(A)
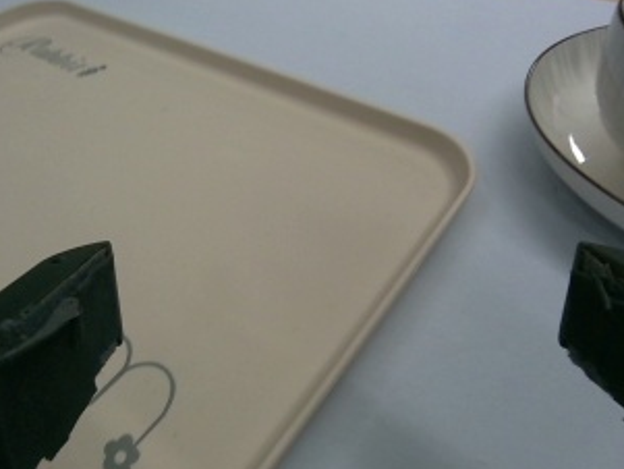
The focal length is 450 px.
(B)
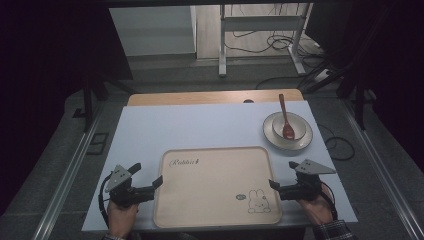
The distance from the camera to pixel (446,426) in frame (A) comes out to one hundred forty-one millimetres.
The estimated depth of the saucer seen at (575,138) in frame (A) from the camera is two hundred seventeen millimetres.
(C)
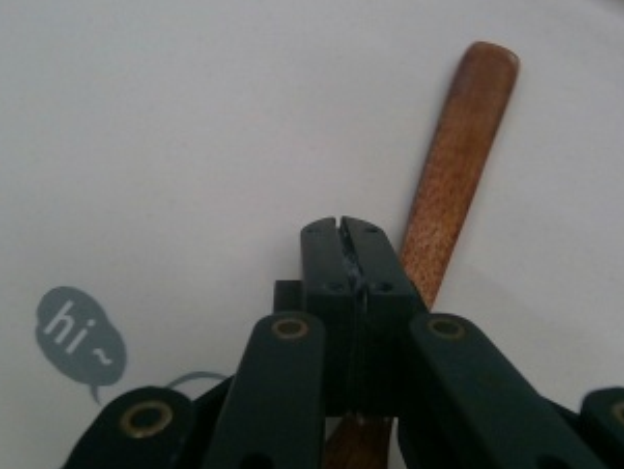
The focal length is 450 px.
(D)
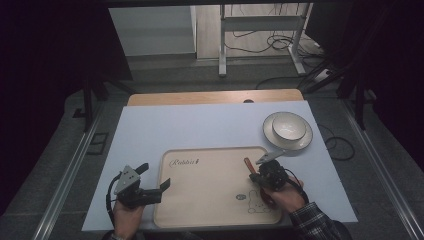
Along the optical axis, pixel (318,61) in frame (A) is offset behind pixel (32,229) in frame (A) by ninety-two millimetres.
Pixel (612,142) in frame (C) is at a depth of one hundred twenty-two millimetres.
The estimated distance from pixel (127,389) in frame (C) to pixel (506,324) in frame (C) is ninety-five millimetres.
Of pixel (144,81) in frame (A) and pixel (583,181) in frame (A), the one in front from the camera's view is pixel (583,181) in frame (A).
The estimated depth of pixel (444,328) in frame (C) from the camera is seventy-two millimetres.
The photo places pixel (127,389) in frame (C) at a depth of one hundred thirteen millimetres.
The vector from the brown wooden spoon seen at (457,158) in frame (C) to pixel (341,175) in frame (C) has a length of thirty-one millimetres.
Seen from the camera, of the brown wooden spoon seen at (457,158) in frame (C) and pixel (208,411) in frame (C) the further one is the brown wooden spoon seen at (457,158) in frame (C).
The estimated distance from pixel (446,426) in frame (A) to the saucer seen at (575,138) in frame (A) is one hundred fifty-five millimetres.
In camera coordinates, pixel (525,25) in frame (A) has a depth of three hundred thirteen millimetres.
